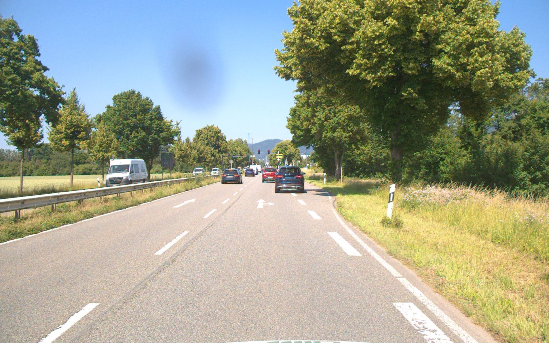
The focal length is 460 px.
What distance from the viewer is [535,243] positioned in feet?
25.6

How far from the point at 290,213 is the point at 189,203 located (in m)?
6.18

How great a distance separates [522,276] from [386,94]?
18.5 m

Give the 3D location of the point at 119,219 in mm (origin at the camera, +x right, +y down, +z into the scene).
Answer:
(-4710, 1385, 14185)

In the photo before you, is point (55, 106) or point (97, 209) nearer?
point (97, 209)

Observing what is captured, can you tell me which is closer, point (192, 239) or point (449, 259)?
point (449, 259)

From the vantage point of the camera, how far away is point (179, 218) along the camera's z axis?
14.4m

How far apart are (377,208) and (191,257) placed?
10.5 metres

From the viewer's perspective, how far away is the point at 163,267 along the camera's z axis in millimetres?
7242

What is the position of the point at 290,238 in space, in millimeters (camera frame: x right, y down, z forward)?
(362, 1412, 10225)

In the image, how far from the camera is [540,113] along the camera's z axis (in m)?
37.7

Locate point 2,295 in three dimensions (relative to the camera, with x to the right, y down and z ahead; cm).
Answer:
(-332, 144, 572)

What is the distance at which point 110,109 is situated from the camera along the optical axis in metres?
70.2

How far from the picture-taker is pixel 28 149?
40.8 meters

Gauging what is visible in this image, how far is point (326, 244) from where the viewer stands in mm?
9450

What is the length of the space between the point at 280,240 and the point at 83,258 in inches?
156

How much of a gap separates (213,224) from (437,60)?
44.8 feet

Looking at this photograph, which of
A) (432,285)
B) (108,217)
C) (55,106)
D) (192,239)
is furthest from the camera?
(55,106)

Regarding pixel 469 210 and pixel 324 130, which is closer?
pixel 469 210

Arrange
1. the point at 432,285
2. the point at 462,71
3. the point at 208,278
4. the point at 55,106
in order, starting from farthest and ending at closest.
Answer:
1. the point at 55,106
2. the point at 462,71
3. the point at 208,278
4. the point at 432,285

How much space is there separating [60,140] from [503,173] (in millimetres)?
43082

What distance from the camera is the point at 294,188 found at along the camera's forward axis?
2804 cm

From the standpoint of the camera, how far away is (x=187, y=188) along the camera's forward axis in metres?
31.0
